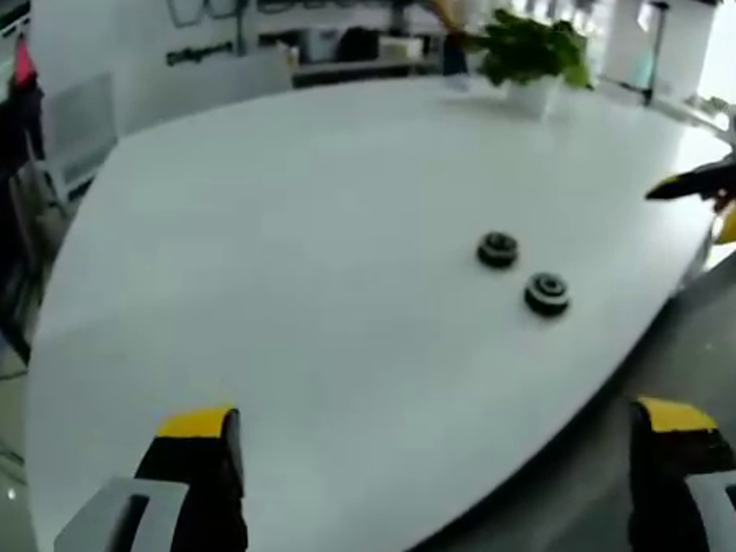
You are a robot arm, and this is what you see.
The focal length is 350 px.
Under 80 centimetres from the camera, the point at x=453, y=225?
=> Yes
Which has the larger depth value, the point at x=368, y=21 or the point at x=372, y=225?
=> The point at x=368, y=21
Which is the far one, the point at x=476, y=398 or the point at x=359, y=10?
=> The point at x=359, y=10
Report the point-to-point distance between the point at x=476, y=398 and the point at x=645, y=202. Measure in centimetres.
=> 48.3 centimetres
